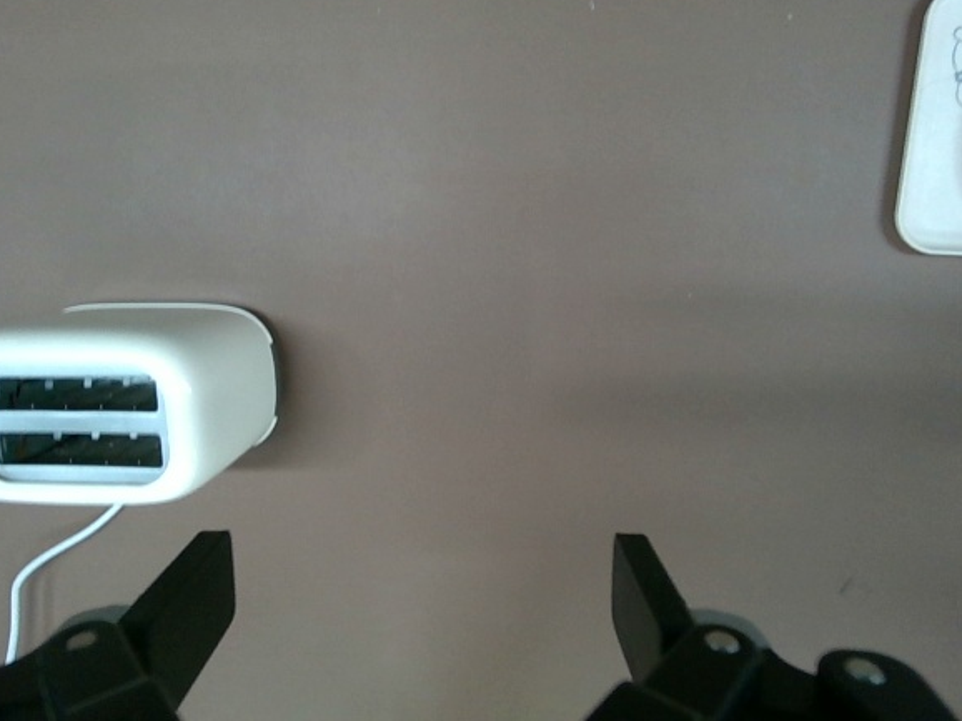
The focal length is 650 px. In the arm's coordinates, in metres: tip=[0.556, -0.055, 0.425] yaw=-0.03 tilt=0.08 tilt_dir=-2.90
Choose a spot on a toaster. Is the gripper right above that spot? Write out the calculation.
Toaster: pixel (100, 418)
Spot straight below the gripper: (487, 345)
Gap right in the image ~ -0.276 m
Gap up in the image ~ -0.032 m
Image right, in the arm's axes = (cos(yaw), sin(yaw)) = (cos(-0.03), sin(-0.03)) = (1.000, -0.030)
Image up, in the arm's axes = (-sin(yaw), cos(yaw)) = (0.030, 1.000)
Move = gap right * image right + gap up * image up = -0.276 * (1.000, -0.030) + (-0.032) * (0.030, 1.000) = (-0.277, -0.024) m
Goal = tip + move = (0.556, -0.055) + (-0.277, -0.024) = (0.279, -0.079) m
Distance to move = sqrt((-0.277)**2 + (-0.024)**2) = 0.278 m
Lined up (within 0.02 m)? 0.278 >= 0.02, so no
